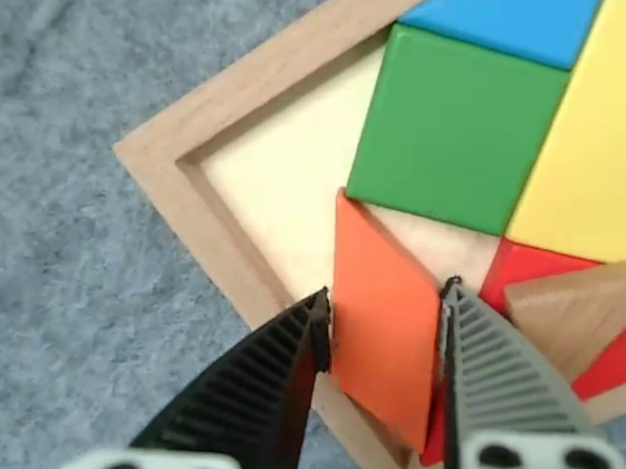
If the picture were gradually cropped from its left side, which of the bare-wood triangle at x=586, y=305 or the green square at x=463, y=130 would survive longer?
The bare-wood triangle.
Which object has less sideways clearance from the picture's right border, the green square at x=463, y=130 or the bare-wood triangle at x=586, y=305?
The bare-wood triangle.
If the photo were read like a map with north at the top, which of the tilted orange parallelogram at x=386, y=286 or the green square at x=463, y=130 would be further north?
The green square.
